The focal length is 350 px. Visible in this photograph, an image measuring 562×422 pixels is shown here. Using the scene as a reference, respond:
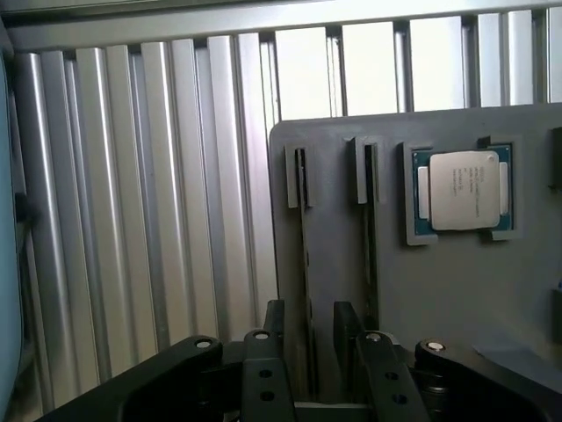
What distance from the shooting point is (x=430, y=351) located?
100mm

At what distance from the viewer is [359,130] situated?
0.656ft

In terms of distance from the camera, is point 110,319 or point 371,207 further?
point 110,319

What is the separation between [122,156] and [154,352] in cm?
12.4

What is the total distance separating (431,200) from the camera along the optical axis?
0.187m

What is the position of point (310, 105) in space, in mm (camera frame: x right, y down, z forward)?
(18, -66, 206)

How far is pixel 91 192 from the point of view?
21.4 centimetres

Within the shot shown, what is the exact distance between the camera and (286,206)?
207 mm

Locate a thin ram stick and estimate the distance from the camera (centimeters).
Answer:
(305, 255), 19.9 centimeters

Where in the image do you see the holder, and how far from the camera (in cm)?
(439,298), 20.4 cm

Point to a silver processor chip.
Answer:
(462, 189)

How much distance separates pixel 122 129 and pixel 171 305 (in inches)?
4.44

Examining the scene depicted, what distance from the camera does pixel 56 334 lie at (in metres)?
0.220

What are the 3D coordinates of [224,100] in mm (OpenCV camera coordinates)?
(-34, -69, 208)

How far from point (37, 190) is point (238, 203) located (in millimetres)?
127

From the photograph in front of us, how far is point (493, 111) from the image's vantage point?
0.197 meters

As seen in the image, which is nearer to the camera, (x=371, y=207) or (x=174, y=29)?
(x=371, y=207)

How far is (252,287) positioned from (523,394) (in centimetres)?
15.6

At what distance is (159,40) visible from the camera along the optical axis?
0.679 feet
